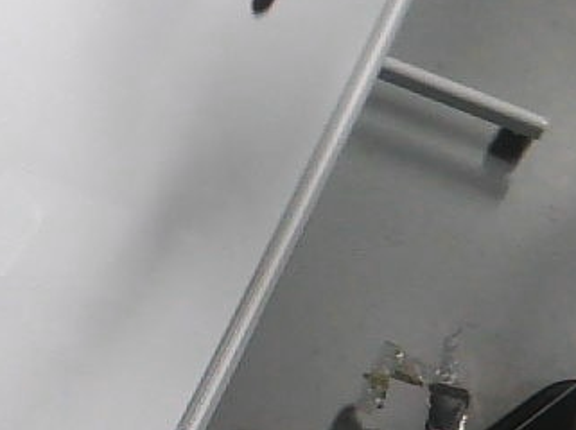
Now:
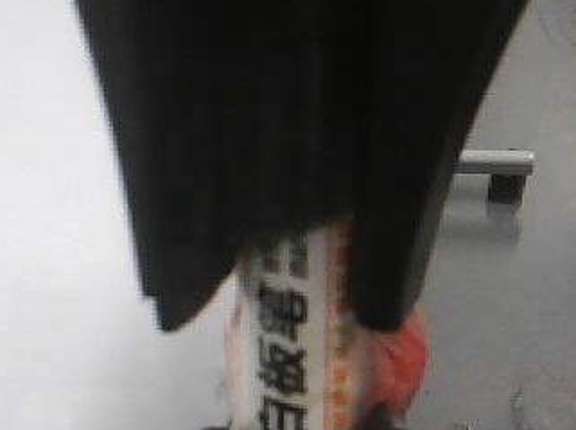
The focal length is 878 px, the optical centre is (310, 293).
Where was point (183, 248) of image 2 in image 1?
moved
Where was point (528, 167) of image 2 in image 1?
[537, 131]
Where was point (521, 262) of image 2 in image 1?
[497, 219]
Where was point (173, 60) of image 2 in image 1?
moved
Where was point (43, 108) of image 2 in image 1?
out of view
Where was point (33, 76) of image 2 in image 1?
out of view
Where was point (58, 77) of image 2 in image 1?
out of view
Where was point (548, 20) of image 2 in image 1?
out of view
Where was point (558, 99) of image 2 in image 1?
out of view
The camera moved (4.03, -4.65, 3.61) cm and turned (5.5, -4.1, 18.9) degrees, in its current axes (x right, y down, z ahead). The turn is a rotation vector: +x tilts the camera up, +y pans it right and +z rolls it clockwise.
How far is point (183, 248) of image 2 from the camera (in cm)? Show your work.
In image 1: it moved, so can't triangulate
Estimated depth ≈ 10.1 cm
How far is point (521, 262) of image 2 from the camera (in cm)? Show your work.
In image 1: (497, 219)
Lens distortion: small
With the camera's turn undone = (497, 219) rotated by (-5.5, 4.1, -18.9) degrees = (540, 234)
Shift in y = 234 − 262 = -28 px
Pixels from centre = 234 − 293 = -59 px
Depth = (focal length × move down − pixels from centre × move ahead) / shift = (878 × (-4.65) − (-59) × 3.61) / (-28) = (-4082.7 − (-212.99)) / (-28) = -3869.71 / (-28) = 138.2 cm
